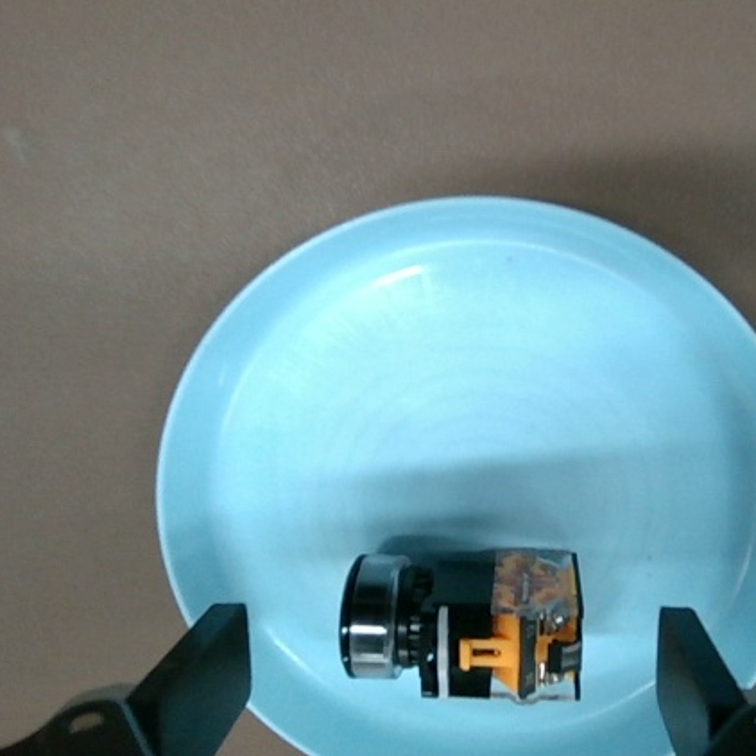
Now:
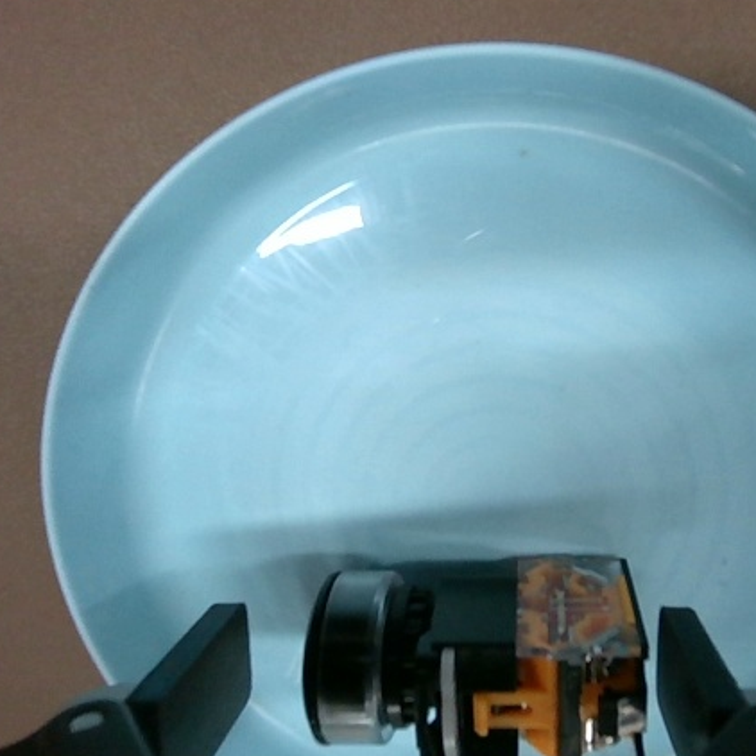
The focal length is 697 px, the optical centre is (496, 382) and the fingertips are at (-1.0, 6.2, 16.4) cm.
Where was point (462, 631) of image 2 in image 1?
[453, 595]
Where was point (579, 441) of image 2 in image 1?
[544, 463]
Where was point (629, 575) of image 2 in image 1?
[577, 564]
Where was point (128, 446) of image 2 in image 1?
[214, 459]
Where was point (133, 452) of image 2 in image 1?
[218, 462]
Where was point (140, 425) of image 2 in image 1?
[223, 444]
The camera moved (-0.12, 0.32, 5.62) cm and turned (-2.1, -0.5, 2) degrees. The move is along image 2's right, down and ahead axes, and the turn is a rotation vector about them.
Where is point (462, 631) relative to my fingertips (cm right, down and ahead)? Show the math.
Same point in image 1: (453, 595)
Lens distortion: small
With the camera's turn undone = (453, 595) rotated by (2.1, 0.5, -2) degrees = (466, 569)
Disparity in y = 569 − 631 = -62 px
Pixels from centre = 569 − 382 = 187 px
Depth = (focal length × move down − pixels from centre × move ahead) / disparity = (697 × 0.32 − 187 × 5.62) / (-62) = (223.04 − 1050.94) / (-62) = -827.9 / (-62) = 13.4 cm
Right of the camera = (x − centre x) × depth / focal length = (462 − 496) × 13.4 / 697 = -0.7 cm
Down from the camera = (y − centre y) × depth / focal length = (631 − 382) × 13.4 / 697 = 4.8 cm
Offset = (right, down, depth) − fingertips = (-0.7, 4.8, 13.4) − (-1.0, 6.2, 16.4) = (0.3, -1.4, -3.0) cm
Is that point where the fingertips would close? maybe
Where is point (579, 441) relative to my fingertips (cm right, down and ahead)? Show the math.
Same point in image 1: (544, 463)
Lens distortion: small
With the camera's turn undone = (544, 463) rotated by (2.1, 0.5, -2) degrees = (552, 435)
Disparity in x = 552 − 579 = -27 px
Pixels from centre = 552 − 496 = 56 px
Depth = (focal length × move right − pixels from centre × move ahead) / disparity = (697 × (-0.12) − 56 × 5.62) / (-27) = (-83.64 − 314.72) / (-27) = -398.36 / (-27) = 14.8 cm
Right of the camera = (x − centre x) × depth / focal length = (579 − 496) × 14.8 / 697 = 1.8 cm
Down from the camera = (y − centre y) × depth / focal length = (441 − 382) × 14.8 / 697 = 1.3 cm
Offset = (right, down, depth) − fingertips = (1.8, 1.3, 14.8) − (-1.0, 6.2, 16.4) = (2.8, -4.9, -1.6) cm
Is that point where the fingertips would close? no
